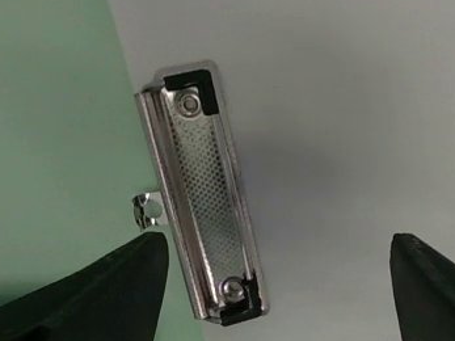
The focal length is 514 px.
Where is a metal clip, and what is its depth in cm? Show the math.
Pixel: (199, 190)
Edges: (172, 71), (235, 323)
Size in the image = sqrt((235 - 172)**2 + (323 - 71)**2) = 260 px
Actual size ~ 9.7 cm
Distance = focal length * actual size / size in the image = 514 * 9.7 / 260 = 19.2 cm
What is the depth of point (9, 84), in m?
0.184
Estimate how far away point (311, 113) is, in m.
0.180
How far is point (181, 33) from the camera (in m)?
0.175
